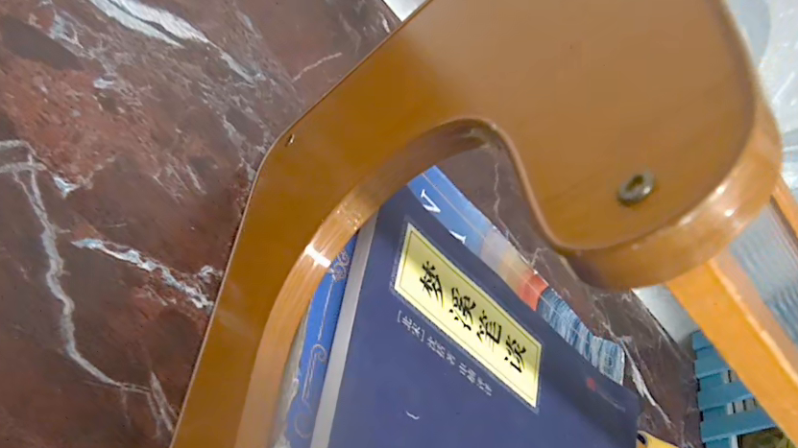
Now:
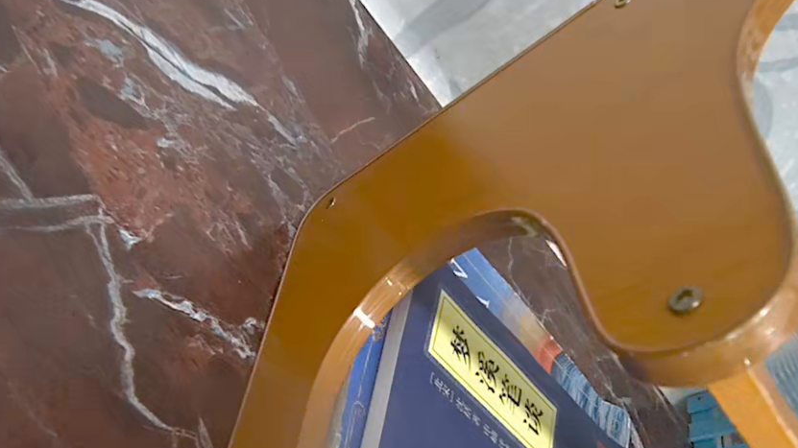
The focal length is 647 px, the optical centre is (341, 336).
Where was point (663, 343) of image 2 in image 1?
[611, 238]
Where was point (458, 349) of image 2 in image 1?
[429, 286]
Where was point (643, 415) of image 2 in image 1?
[646, 355]
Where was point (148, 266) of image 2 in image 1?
[87, 214]
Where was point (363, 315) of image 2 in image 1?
[316, 251]
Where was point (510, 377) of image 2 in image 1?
[488, 313]
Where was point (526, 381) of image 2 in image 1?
[507, 317]
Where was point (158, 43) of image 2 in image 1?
out of view
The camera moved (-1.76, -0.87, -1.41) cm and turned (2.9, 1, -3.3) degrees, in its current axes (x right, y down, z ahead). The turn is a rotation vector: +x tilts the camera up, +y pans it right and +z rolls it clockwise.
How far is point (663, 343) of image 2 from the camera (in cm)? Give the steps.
In image 1: (611, 238)
Lens distortion: small
With the camera's turn undone = (611, 238) rotated by (-2.9, -1, 3.3) degrees = (601, 287)
Disparity in x = 601 - 663 = -62 px
Pixels from centre = 601 - 341 = 260 px
Depth = (focal length × move right - pixels from centre × move ahead) / disparity = (647 × (-1.76) - 260 × (-1.41)) / (-62) = (-1138.72 - (-366.6)) / (-62) = -772.12 / (-62) = 12.5 cm
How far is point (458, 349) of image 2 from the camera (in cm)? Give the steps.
In image 1: (429, 286)
Lens distortion: small
With the camera's turn undone = (429, 286) rotated by (-2.9, -1, 3.3) degrees = (419, 324)
Disparity in x = 419 - 458 = -39 px
Pixels from centre = 419 - 341 = 78 px
Depth = (focal length × move right - pixels from centre × move ahead) / disparity = (647 × (-1.76) - 78 × (-1.41)) / (-39) = (-1138.72 - (-109.98)) / (-39) = -1028.74 / (-39) = 26.4 cm
